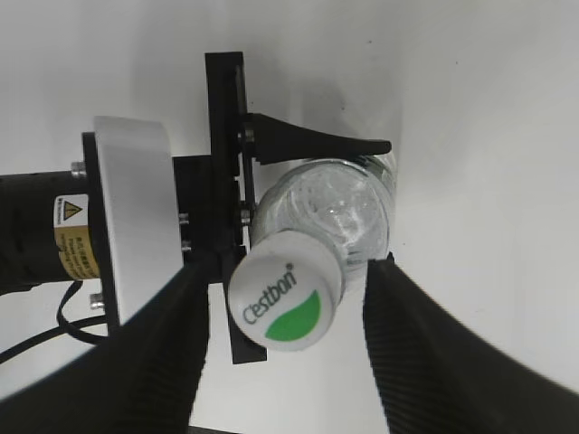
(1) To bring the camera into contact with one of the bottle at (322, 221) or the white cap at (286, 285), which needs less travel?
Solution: The white cap.
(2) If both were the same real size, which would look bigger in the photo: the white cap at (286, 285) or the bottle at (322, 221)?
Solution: The white cap.
